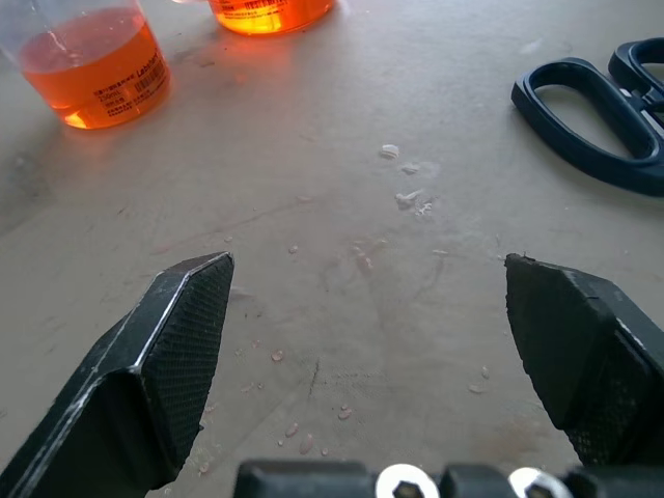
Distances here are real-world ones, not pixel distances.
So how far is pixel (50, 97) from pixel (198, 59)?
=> 82 mm.
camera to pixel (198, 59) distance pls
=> 241 mm.
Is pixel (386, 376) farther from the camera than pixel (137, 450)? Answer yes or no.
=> Yes.
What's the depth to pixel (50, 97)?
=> 197 mm.
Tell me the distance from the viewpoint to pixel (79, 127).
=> 211 mm.
